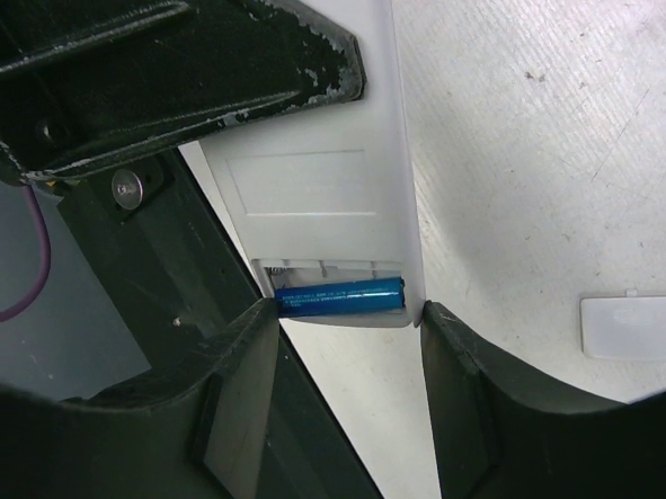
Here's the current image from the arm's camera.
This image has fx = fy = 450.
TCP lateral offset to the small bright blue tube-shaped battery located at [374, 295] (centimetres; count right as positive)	0.8
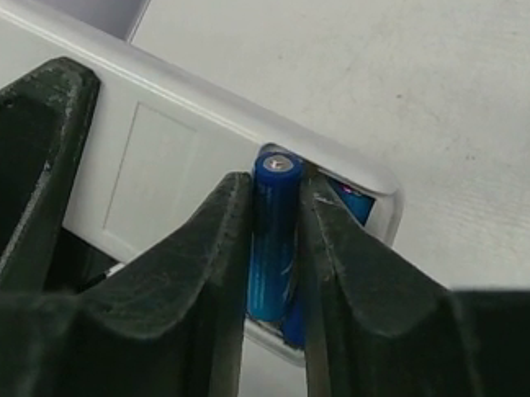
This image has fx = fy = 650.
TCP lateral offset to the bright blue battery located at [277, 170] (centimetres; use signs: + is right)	0.1
